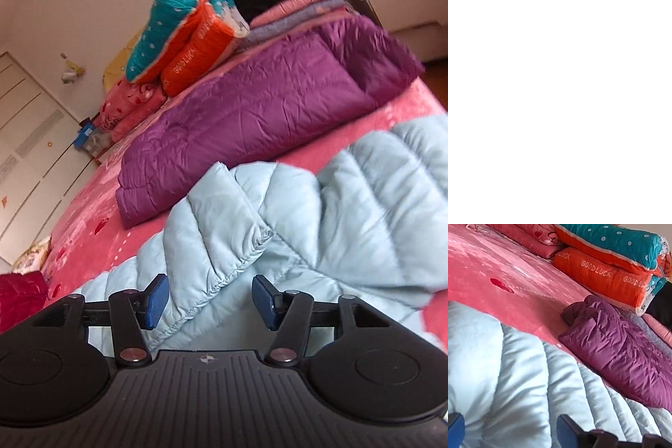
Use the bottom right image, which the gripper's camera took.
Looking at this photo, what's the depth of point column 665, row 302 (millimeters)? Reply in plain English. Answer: The depth is 1373 mm.
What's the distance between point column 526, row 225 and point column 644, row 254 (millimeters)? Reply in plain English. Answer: 794 mm
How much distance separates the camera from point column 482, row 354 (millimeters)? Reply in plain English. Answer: 164 mm, roughly.
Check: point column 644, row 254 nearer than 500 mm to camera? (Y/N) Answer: N
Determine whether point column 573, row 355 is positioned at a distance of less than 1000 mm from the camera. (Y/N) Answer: Y
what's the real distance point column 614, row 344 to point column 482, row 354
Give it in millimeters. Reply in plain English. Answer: It comes to 310 mm.
